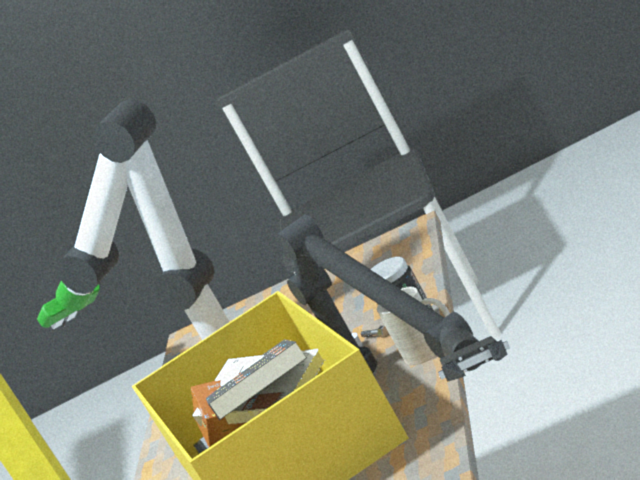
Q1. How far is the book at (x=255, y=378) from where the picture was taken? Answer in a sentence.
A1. The photo places the book at (x=255, y=378) at a depth of 2.30 m.

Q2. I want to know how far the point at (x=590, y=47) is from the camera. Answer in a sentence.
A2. In camera coordinates, the point at (x=590, y=47) has a depth of 4.95 m.

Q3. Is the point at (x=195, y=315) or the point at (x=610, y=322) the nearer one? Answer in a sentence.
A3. Of the point at (x=195, y=315) and the point at (x=610, y=322), the one in front from the camera's view is the point at (x=195, y=315).

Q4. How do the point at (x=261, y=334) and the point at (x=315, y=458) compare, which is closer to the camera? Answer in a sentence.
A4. Of the point at (x=261, y=334) and the point at (x=315, y=458), the camera is closer to the point at (x=315, y=458).

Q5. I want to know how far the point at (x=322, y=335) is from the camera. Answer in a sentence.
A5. The photo places the point at (x=322, y=335) at a depth of 2.47 m.

